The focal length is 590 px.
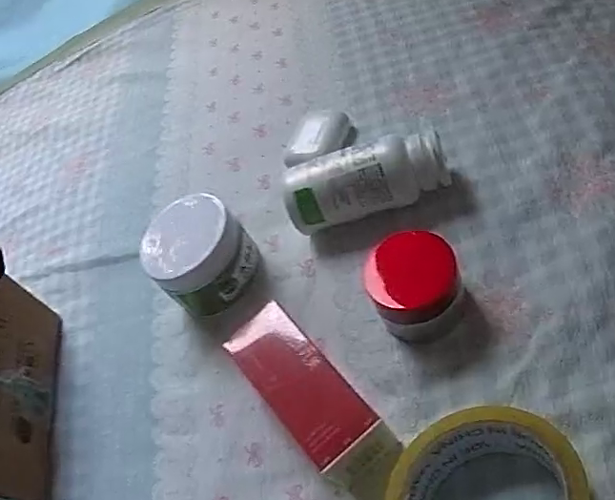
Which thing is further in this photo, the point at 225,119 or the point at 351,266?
the point at 225,119

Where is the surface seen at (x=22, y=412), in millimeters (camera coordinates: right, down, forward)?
(-215, 104, 384)

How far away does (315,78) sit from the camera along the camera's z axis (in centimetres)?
51.0

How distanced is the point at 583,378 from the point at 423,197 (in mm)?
164

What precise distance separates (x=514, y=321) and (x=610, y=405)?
0.244ft

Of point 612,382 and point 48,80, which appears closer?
point 612,382

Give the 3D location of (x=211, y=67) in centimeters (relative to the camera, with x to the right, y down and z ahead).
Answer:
(-10.5, -19.2, 58.9)

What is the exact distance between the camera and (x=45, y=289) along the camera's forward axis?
0.50 meters

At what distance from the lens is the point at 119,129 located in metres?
0.59

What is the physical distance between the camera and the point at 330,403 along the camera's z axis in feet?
0.96

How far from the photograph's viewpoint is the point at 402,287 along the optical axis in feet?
1.03

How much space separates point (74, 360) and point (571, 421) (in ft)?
1.20

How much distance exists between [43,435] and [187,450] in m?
0.13

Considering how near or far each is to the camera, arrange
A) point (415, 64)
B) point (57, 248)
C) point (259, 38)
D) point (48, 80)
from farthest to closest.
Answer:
point (48, 80) > point (259, 38) > point (57, 248) > point (415, 64)

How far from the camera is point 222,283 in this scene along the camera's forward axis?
385 mm

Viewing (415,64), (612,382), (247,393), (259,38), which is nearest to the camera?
(612,382)

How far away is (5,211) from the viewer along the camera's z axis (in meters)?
0.60

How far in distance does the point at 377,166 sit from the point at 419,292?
9.5 centimetres

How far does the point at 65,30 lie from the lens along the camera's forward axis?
3.360ft

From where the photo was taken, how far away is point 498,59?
444 millimetres

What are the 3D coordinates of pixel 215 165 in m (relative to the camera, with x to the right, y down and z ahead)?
(-0.079, -0.073, 0.490)

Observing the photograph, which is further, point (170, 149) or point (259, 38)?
point (259, 38)

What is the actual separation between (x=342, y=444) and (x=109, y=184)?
1.218 feet
